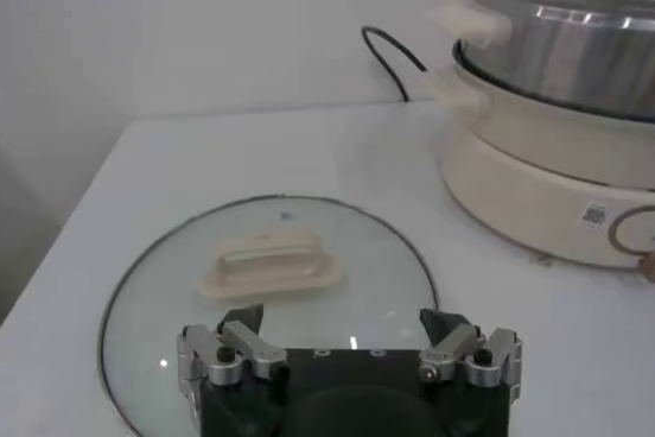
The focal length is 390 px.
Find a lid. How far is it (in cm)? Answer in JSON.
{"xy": [356, 311], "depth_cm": 32.3}
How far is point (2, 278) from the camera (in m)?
0.746
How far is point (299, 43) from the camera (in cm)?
57.6
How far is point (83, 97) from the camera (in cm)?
57.7
